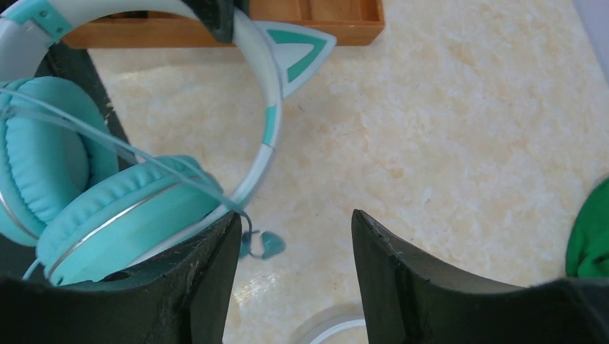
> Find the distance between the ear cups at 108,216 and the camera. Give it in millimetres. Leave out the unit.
124
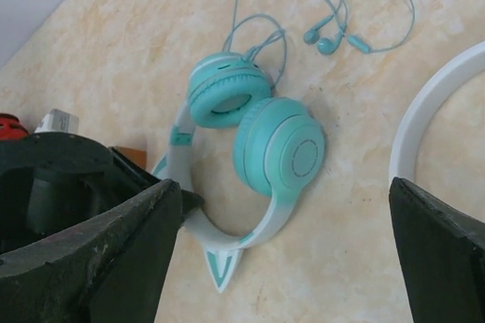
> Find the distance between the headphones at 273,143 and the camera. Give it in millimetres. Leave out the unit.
327
